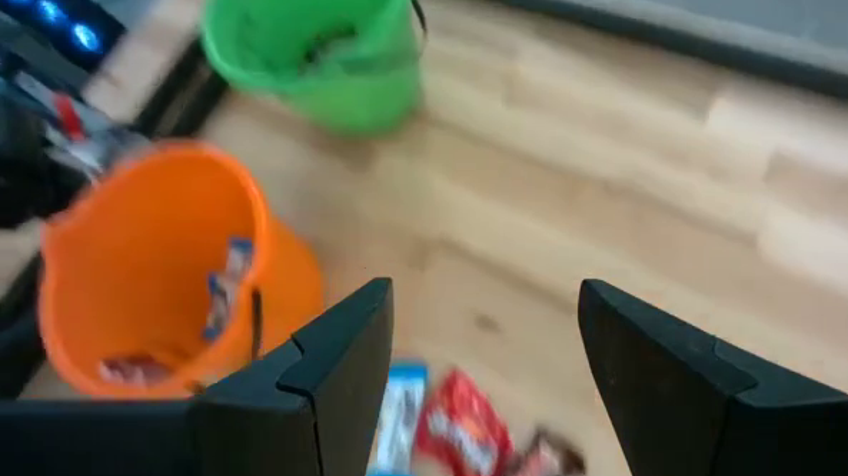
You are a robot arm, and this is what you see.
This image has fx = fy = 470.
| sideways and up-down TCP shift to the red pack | 0.6 centimetres to the left, then 19.7 centimetres down. |
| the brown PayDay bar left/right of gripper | Right. |
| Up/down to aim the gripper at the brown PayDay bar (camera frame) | Down. |
